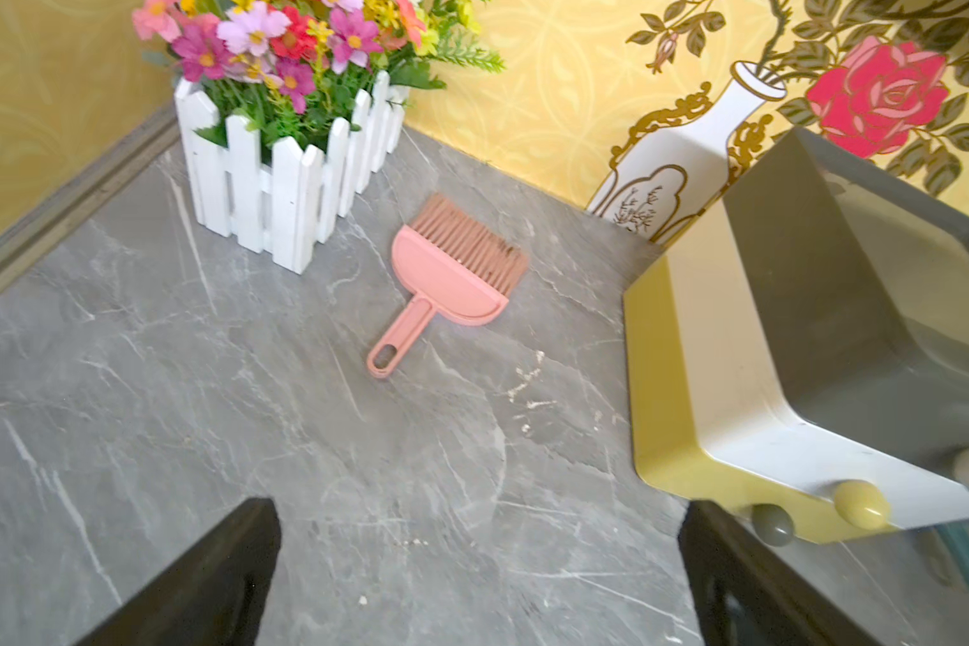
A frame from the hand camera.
The lateral move that lines the hand up with the pink brush is 0.5 inches to the left.
The gripper's remaining advance to be level with the pink brush is 12.0 inches.
To center on the yellowish knob, the arm must translate right.
